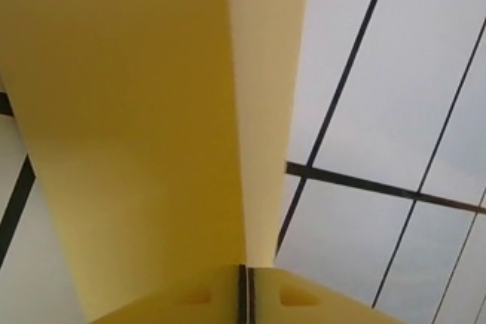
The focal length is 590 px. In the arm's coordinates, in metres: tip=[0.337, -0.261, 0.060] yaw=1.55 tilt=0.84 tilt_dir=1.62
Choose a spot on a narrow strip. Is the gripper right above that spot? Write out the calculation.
Narrow strip: at (137, 79)
Going straight down, the gripper lands at: (104, 201)
Offset right in the image ≈ 0.008 m
Offset up in the image ≈ 0.024 m
Image right, in the arm's axes = (cos(yaw), sin(yaw)) = (cos(1.55), sin(1.55)) = (0.021, 1.000)
Image up, in the arm's axes = (-sin(yaw), cos(yaw)) = (-1.000, 0.021)
Move = offset right × image right + offset up × image up = 0.008 × (0.021, 1.000) + 0.024 × (-1.000, 0.021) = (-0.024, 0.009) m
New position = tip + move = (0.337, -0.261) + (-0.024, 0.009) = (0.313, -0.252) m
Distance to move = √((-0.024)² + 0.009²) = 0.026 m
Lined up (within 0.02 m)? 0.026 ≥ 0.02, so no
